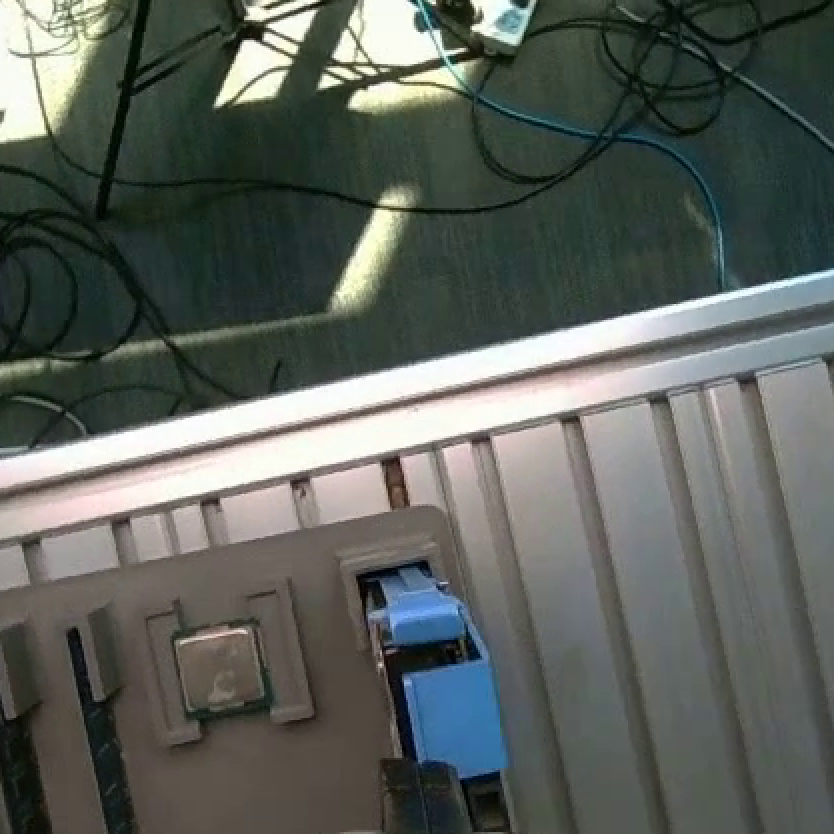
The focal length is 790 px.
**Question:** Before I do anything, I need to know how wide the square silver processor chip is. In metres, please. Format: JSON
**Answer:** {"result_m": 0.034}

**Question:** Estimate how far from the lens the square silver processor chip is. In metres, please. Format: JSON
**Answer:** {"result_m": 0.321}

